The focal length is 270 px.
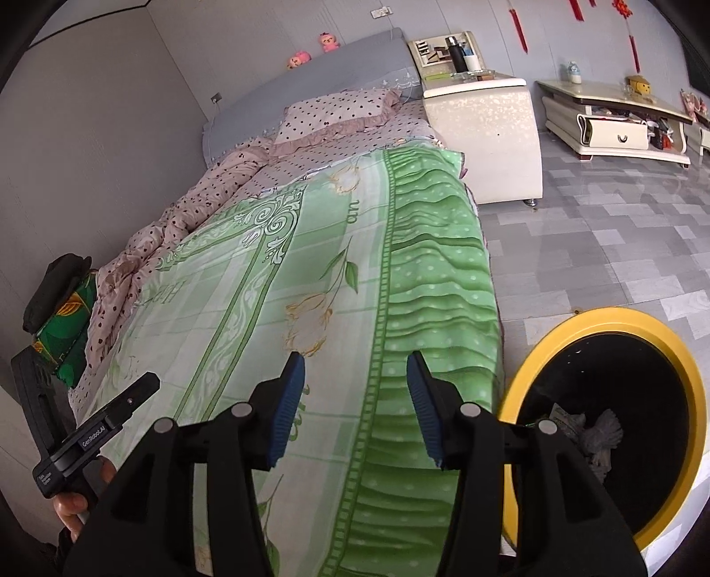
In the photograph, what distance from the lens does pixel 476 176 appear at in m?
1.03

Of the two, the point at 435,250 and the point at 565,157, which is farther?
the point at 565,157

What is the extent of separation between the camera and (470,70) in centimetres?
103.3

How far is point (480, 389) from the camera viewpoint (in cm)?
20.3

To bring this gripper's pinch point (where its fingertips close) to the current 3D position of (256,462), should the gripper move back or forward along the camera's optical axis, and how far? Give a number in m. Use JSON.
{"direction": "back", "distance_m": 0.066}

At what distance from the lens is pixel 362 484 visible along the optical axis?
17.4 cm

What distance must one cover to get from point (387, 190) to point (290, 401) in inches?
17.39

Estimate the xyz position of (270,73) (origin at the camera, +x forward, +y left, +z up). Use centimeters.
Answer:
(171.6, 74.1, 184.5)

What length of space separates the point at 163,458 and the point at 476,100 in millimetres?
1197

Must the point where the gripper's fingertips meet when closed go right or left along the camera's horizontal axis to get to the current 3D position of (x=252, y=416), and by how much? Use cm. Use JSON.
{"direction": "left", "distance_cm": 3.3}

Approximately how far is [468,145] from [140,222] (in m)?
2.20

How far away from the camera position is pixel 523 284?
0.82 meters

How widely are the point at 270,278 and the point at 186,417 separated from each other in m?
0.28

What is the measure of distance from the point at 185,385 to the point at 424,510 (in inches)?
15.61

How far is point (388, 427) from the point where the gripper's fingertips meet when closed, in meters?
0.12

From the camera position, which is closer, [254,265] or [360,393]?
[360,393]

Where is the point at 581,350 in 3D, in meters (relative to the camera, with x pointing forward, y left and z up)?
(0.216, -0.247, -0.068)

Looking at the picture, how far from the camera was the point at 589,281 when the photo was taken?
0.70 meters

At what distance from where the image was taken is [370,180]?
502mm

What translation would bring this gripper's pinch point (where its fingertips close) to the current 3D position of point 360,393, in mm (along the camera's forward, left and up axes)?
(113, -3, -62)

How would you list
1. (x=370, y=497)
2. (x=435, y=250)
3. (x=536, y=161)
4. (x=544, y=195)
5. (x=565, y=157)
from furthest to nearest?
1. (x=565, y=157)
2. (x=544, y=195)
3. (x=536, y=161)
4. (x=435, y=250)
5. (x=370, y=497)

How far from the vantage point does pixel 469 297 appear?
28.4cm

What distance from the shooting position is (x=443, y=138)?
3.110 feet

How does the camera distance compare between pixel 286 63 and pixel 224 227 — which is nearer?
pixel 224 227

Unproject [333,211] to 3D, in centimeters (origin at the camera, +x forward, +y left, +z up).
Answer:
(51.9, 4.5, 15.1)

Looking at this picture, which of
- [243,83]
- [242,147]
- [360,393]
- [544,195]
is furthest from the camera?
[243,83]

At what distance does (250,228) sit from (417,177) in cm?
43.5
